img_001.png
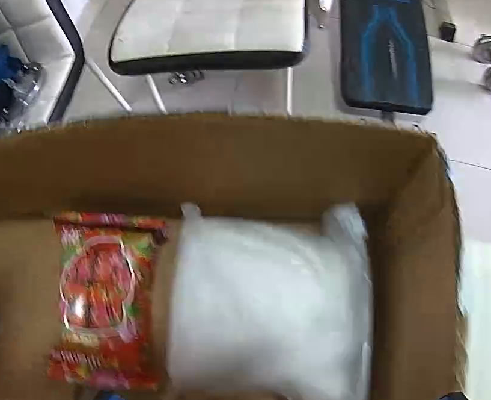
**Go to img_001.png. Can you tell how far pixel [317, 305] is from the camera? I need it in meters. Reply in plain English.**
That's 0.160 metres.

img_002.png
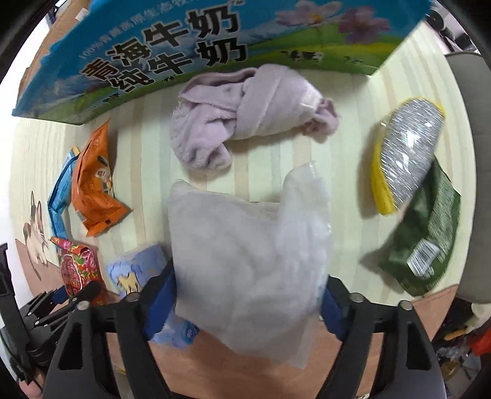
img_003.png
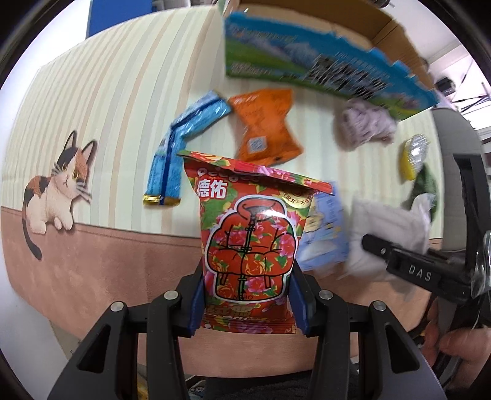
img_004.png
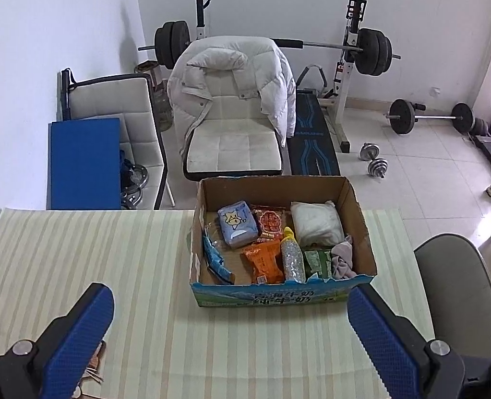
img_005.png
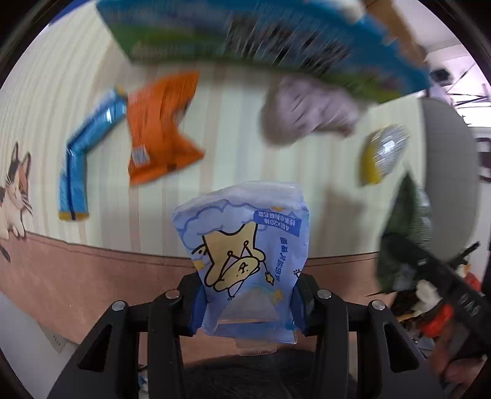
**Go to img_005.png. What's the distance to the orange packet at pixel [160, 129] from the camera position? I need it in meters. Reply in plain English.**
It's roughly 0.148 metres from the lens.

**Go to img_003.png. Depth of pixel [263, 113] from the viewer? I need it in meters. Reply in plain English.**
Approximately 0.199 metres.

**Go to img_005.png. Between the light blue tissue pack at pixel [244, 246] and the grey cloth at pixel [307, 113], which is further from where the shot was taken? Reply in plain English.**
The grey cloth, it's more distant.

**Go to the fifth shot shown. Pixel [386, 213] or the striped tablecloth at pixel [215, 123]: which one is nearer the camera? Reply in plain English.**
The striped tablecloth at pixel [215, 123], by the look of it.

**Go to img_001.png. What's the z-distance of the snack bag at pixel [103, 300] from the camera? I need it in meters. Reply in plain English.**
About 0.199 metres.

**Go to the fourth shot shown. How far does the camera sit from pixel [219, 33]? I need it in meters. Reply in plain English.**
Maybe 1.852 metres.

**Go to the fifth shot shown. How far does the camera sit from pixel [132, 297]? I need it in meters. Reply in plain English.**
I'd say 0.184 metres.

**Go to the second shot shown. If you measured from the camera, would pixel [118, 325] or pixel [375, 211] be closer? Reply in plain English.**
Pixel [118, 325], I think.

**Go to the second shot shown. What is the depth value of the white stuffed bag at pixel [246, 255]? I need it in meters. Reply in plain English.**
It's roughly 0.087 metres from the lens.

